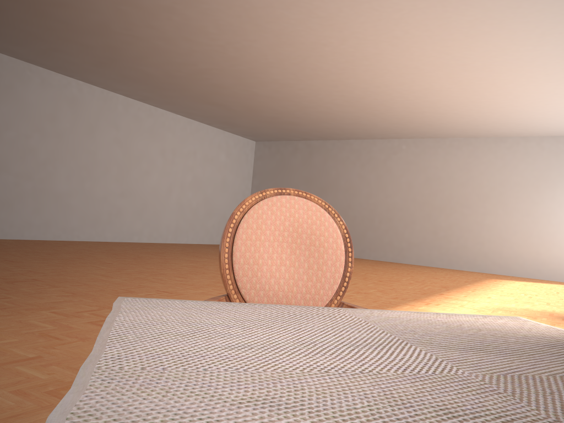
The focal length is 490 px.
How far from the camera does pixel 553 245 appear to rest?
13.4 meters

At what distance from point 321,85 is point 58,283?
24.2 feet

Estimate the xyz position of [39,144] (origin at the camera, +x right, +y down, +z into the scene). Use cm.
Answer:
(-565, -171, 1138)

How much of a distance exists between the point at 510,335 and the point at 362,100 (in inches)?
450

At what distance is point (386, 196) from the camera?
15950 millimetres

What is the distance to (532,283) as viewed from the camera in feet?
38.5

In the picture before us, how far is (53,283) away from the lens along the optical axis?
17.1ft

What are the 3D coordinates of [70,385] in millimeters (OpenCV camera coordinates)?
(-977, 776, 2258)

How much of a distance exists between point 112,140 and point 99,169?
2.96 feet

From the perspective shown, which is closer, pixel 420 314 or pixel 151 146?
pixel 420 314

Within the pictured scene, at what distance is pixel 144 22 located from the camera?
26.6ft

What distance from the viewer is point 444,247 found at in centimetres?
1491

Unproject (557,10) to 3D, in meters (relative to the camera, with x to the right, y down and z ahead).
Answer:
(3.65, -2.75, 6.47)

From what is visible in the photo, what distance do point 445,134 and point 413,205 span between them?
2372 millimetres

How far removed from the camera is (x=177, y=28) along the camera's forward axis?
825 centimetres

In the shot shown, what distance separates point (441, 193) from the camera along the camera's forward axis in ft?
49.4

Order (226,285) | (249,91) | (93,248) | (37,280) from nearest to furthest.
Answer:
(226,285), (37,280), (93,248), (249,91)

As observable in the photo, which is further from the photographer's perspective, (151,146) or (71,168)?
(151,146)

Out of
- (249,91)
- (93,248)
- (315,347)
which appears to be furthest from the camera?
(249,91)

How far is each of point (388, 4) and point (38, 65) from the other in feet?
27.3

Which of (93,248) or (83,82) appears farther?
(83,82)

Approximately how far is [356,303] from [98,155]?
9.42m

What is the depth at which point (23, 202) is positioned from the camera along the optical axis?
36.6 ft
